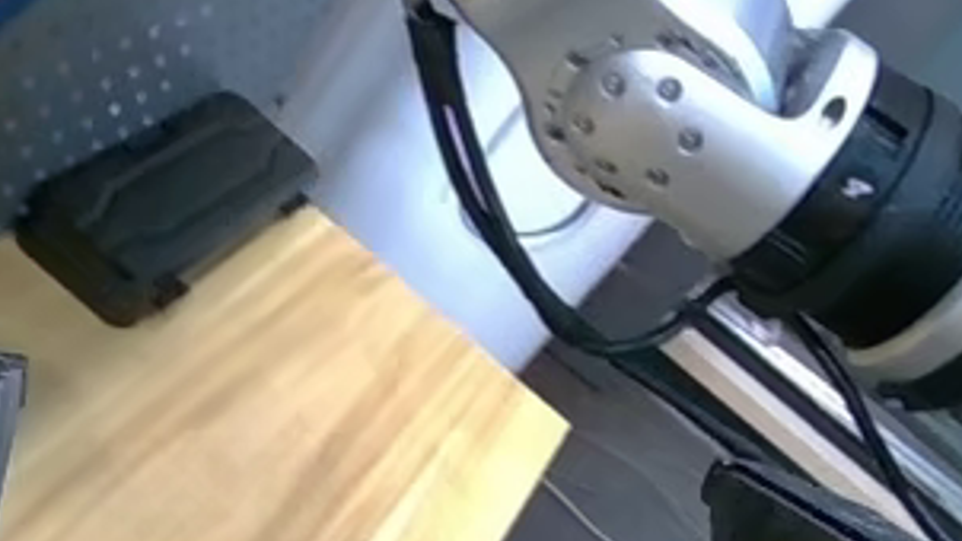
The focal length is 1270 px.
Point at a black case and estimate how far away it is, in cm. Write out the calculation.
Location: (157, 208)
Edges: (122, 146), (211, 262)
Size in the image = √((211 - 122)² + (262 - 146)²) = 146 px
True size ≈ 7.8 cm
Distance from the camera = focal length · true size / size in the image = 1270 · 7.8 / 146 = 67.8 cm
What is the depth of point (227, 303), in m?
0.663
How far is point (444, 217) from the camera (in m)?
1.075
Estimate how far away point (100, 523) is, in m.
0.526
